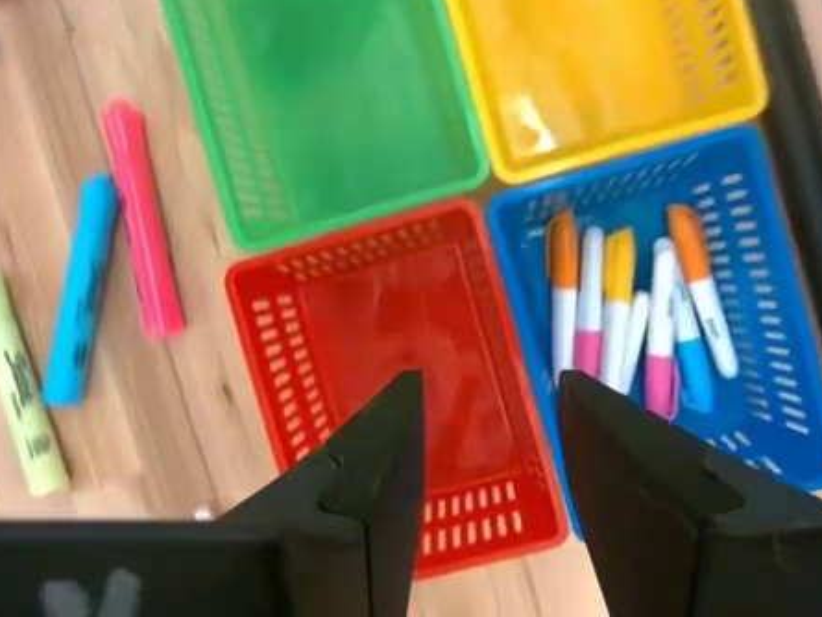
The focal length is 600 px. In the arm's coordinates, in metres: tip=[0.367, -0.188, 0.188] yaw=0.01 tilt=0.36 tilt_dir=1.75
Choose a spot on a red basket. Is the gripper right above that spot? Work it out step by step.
Red basket: pixel (377, 331)
Where the gripper would land: (479, 321)
Error right in the picture ≈ -0.052 m
Error up in the picture ≈ -0.005 m
Picture right, in the arm's axes = (cos(yaw), sin(yaw)) = (cos(0.01), sin(0.01)) = (1.000, 0.010)
Picture up, in the arm's axes = (-sin(yaw), cos(yaw)) = (-0.010, 1.000)
Move = error right × picture right + error up × picture up = -0.052 × (1.000, 0.010) + (-0.005) × (-0.010, 1.000) = (-0.052, -0.006) m
Goal = tip + move = (0.367, -0.188) + (-0.052, -0.006) = (0.315, -0.194) m
Length of the move = √((-0.052)² + (-0.006)²) = 0.052 m
Lined up (within 0.02 m)? 0.052 ≥ 0.02, so no
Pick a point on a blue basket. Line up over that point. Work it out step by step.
Blue basket: pixel (765, 313)
Where the gripper would land: (479, 321)
Error right in the picture ≈ 0.125 m
Error up in the picture ≈ 0.007 m
Picture right, in the arm's axes = (cos(yaw), sin(yaw)) = (cos(0.01), sin(0.01)) = (1.000, 0.010)
Picture up, in the arm's axes = (-sin(yaw), cos(yaw)) = (-0.010, 1.000)
Move = error right × picture right + error up × picture up = 0.125 × (1.000, 0.010) + 0.007 × (-0.010, 1.000) = (0.125, 0.008) m
Goal = tip + move = (0.367, -0.188) + (0.125, 0.008) = (0.492, -0.180) m
Length of the move = √(0.125² + 0.008²) = 0.125 m
Lined up before moving (within 0.02 m)? 0.125 ≥ 0.02, so no
